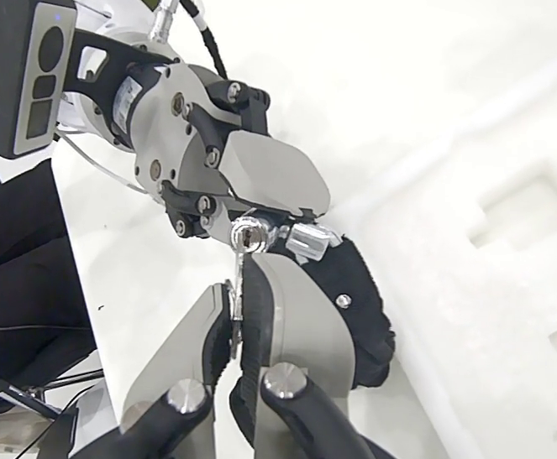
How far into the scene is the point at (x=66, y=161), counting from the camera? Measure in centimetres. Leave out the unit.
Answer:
56.6
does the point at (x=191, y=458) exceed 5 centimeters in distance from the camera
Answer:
Yes
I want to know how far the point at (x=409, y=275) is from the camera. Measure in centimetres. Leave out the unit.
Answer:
26.1
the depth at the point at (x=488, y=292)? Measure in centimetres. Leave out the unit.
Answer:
24.0
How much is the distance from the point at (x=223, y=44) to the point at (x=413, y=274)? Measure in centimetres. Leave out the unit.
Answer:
34.1
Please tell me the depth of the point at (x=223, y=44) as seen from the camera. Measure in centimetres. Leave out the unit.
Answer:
46.3
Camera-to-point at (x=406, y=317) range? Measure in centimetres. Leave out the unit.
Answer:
25.3
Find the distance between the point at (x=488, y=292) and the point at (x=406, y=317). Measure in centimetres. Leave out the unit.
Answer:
5.0
